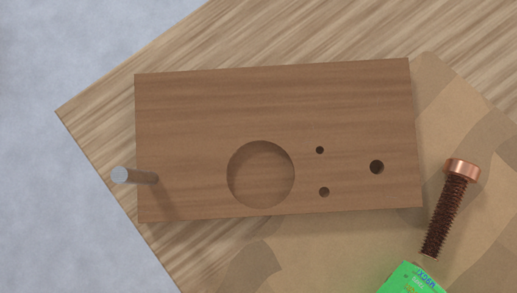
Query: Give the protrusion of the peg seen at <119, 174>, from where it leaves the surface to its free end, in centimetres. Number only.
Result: 7
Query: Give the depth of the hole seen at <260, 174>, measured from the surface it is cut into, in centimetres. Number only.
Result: 1
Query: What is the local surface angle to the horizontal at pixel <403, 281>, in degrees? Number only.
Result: 90
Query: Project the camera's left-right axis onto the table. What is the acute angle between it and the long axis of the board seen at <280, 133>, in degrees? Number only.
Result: 3
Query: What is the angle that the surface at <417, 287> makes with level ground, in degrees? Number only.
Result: 10
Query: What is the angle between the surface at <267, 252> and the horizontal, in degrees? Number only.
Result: 0
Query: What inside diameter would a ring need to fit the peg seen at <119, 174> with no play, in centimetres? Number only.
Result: 1
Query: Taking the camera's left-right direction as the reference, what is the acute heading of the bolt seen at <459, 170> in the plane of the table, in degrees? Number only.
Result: 66
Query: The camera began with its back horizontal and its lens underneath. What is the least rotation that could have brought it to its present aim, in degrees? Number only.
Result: 6
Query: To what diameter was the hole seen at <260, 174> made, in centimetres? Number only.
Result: 5
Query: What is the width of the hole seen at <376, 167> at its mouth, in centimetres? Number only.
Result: 1
